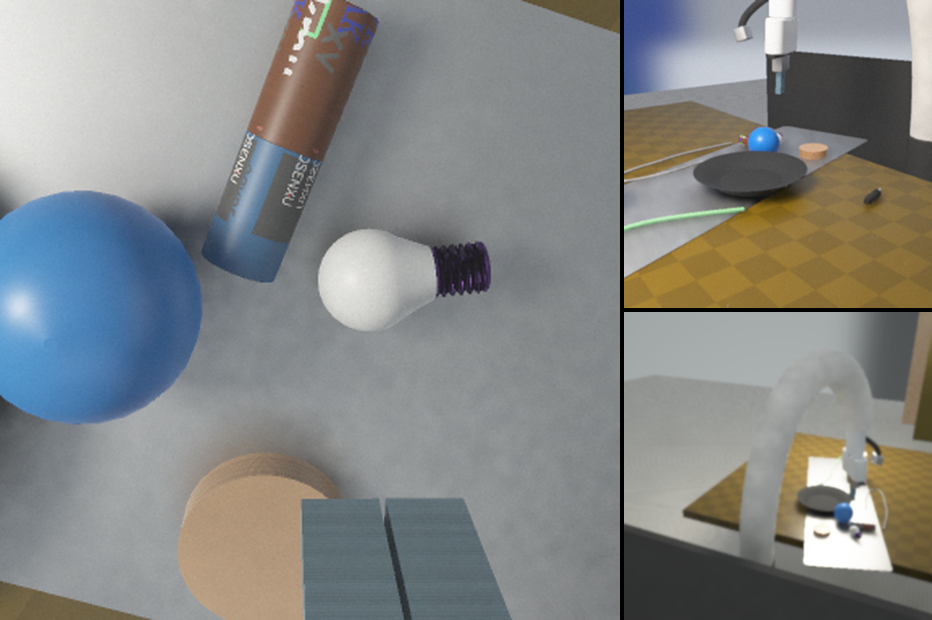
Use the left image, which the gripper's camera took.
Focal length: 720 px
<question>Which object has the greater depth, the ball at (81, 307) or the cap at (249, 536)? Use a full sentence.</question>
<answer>Between the ball at (81, 307) and the cap at (249, 536), the object deeper in the scene is the cap.</answer>
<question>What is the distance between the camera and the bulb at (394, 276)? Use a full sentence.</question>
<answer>From the lens, the bulb at (394, 276) is about 18.0 cm away.</answer>
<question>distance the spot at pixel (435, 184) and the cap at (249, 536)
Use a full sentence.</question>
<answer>A string stretched from the spot at pixel (435, 184) to the cap at (249, 536) would measure 11.4 cm.</answer>
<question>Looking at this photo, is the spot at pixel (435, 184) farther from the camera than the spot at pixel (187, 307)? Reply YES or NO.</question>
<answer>YES.</answer>
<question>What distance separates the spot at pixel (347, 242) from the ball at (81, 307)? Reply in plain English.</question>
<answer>Straight-line distance, the spot at pixel (347, 242) to the ball at (81, 307): 6.9 cm.</answer>
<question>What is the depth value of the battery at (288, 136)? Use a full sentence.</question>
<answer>The estimated depth of the battery at (288, 136) from the camera is 17.4 cm.</answer>
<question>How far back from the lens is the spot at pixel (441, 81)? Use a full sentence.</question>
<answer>The estimated depth of the spot at pixel (441, 81) from the camera is 19.2 cm.</answer>
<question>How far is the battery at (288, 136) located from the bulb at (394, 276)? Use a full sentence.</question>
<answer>The bulb at (394, 276) lies at a distance from the battery at (288, 136) of about 4.3 cm.</answer>
